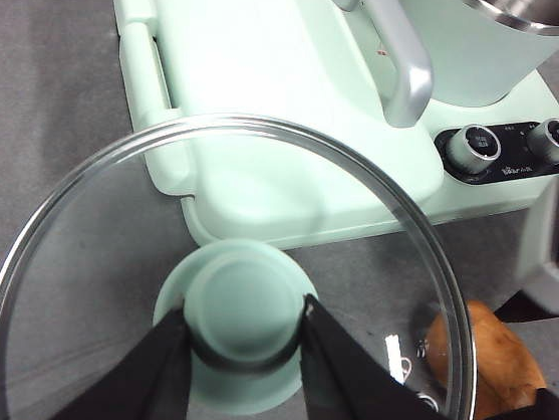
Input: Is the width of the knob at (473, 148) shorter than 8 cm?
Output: Yep.
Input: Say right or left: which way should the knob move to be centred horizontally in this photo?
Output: left
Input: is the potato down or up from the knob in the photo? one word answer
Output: down
